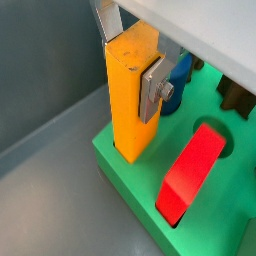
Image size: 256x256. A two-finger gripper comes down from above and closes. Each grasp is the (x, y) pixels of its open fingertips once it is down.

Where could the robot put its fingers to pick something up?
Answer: [[168, 157], [209, 198]]

